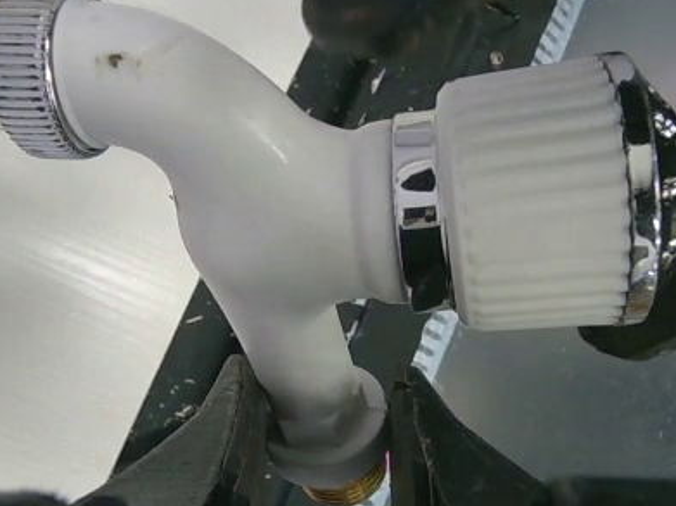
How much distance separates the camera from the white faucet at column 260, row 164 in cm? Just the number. 9.0
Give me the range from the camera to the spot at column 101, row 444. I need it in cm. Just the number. 32.7
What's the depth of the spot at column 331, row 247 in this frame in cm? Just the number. 9.4
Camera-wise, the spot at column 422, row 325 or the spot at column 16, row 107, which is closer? spot at column 16, row 107
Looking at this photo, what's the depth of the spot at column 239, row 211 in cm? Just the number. 9.4
